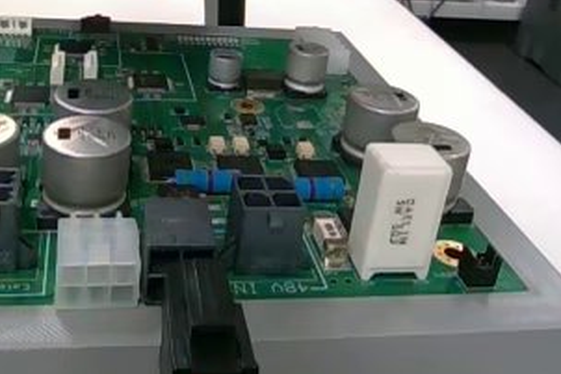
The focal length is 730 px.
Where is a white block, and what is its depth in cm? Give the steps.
Position in the image: (398, 211)
Edges: (387, 273), (412, 145)
Apparent size = sqrt((412 - 387)^2 + (273 - 145)^2) = 130 px
Actual size ≈ 2.4 cm
Depth = focal length * actual size / apparent size = 730 * 2.4 / 130 = 13.5 cm
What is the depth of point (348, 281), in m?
0.135
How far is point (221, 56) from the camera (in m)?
0.211
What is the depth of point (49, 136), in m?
0.144
